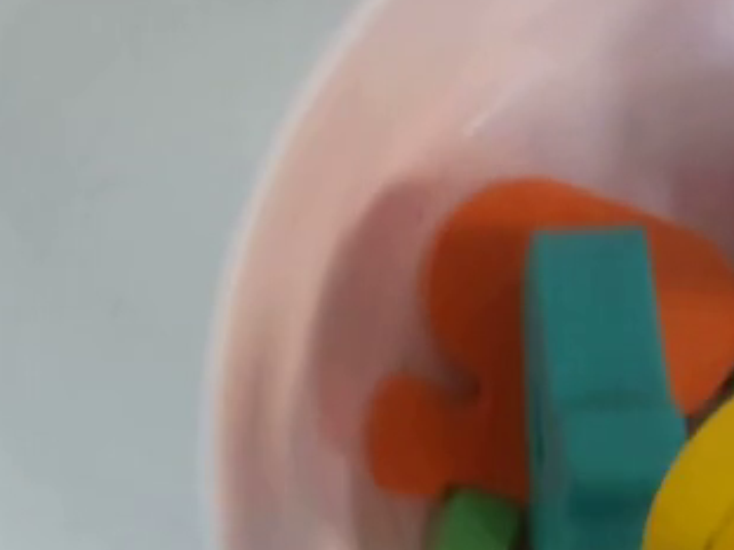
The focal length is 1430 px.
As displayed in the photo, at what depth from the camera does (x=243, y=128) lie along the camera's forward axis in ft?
0.60

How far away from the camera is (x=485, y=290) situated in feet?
0.55

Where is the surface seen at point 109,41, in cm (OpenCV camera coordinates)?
(-3.3, -3.0, 18.4)

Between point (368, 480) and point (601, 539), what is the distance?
0.04m

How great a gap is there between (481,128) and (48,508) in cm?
7.3

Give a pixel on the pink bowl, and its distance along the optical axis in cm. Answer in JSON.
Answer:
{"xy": [297, 405], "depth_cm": 16.2}

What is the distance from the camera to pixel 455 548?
0.17 metres

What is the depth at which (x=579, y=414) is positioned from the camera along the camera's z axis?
0.15 metres

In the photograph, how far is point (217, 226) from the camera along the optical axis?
0.18 meters

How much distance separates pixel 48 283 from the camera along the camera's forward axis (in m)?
0.18

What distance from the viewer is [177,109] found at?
7.24 inches

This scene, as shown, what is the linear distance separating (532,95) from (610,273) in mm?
34

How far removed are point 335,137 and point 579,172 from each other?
0.154 feet

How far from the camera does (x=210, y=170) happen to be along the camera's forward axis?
0.603ft

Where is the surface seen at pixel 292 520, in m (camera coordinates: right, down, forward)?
(-0.008, 0.027, 0.158)
